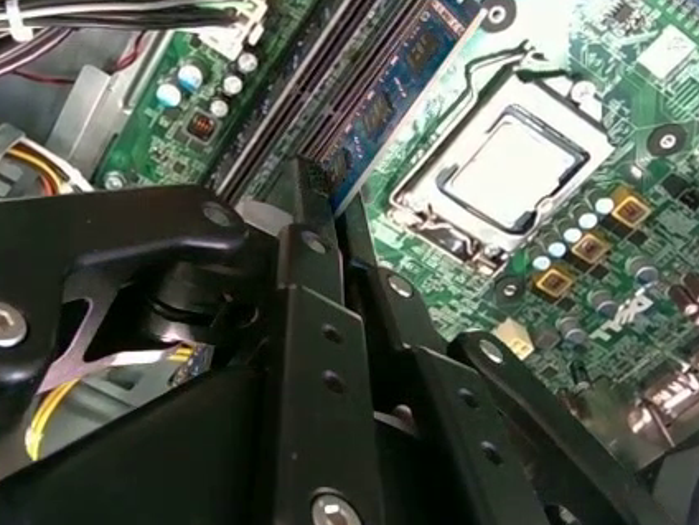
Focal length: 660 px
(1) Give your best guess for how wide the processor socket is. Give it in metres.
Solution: Approximately 0.070 m.
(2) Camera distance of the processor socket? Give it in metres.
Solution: Approximately 0.214 m.
